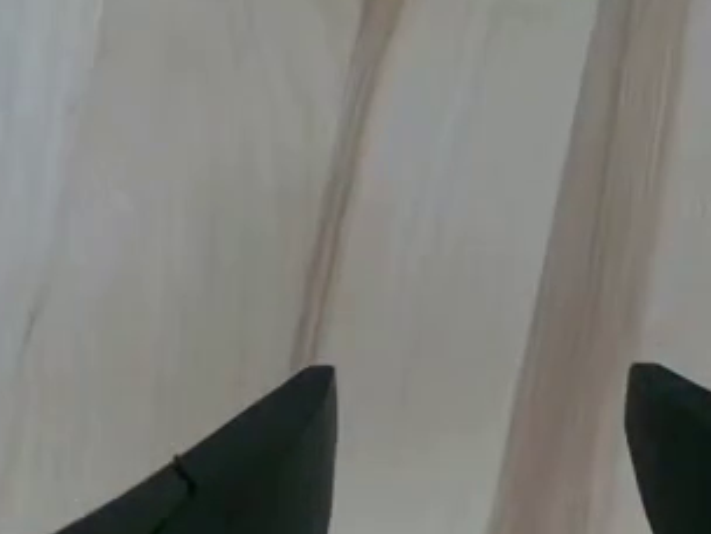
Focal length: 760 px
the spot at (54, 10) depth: 139 mm
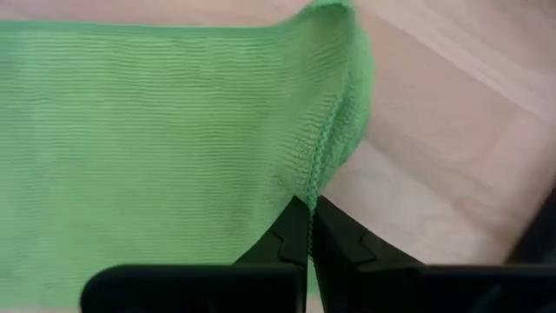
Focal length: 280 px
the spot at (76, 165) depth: 151 mm
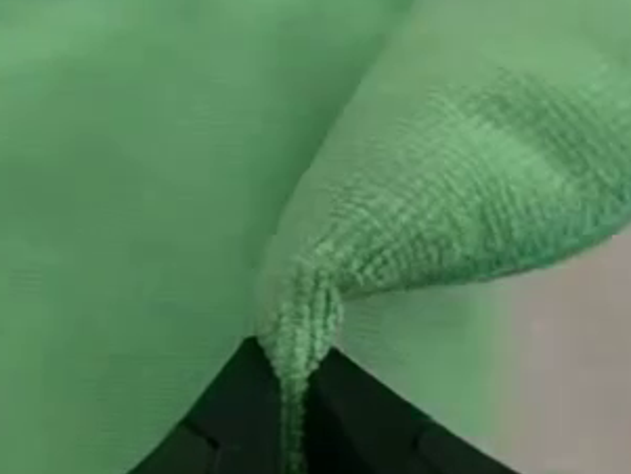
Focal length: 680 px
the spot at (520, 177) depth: 121 mm
